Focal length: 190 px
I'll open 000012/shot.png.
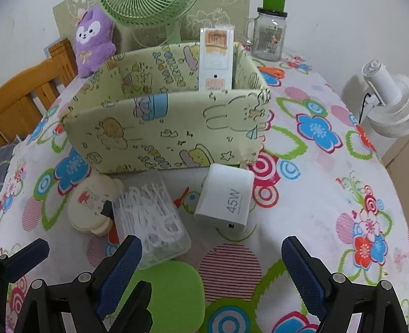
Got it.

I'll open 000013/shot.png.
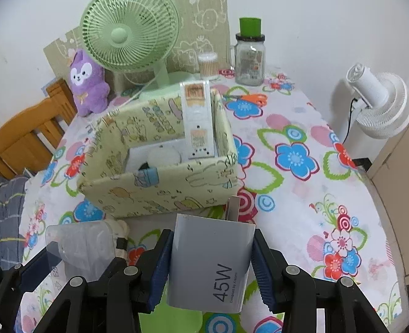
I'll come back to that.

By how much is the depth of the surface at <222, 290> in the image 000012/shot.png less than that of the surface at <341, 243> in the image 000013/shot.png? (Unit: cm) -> 5.9 cm
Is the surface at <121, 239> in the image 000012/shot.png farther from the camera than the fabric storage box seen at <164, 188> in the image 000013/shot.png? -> nope
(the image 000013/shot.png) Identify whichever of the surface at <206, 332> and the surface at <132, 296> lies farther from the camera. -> the surface at <206, 332>
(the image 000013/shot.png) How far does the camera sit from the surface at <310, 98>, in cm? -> 64.9 cm
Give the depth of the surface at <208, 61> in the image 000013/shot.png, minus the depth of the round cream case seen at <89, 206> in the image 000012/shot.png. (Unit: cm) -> 27.8 cm
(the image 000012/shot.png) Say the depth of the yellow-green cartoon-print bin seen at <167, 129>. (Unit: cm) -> 15.8 cm
